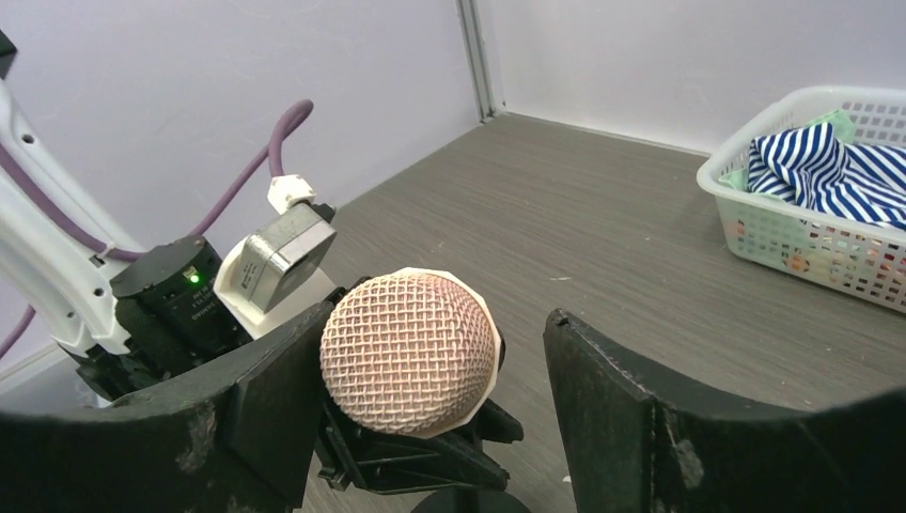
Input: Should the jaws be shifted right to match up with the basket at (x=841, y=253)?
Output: yes
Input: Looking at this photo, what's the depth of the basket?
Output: around 0.401 metres
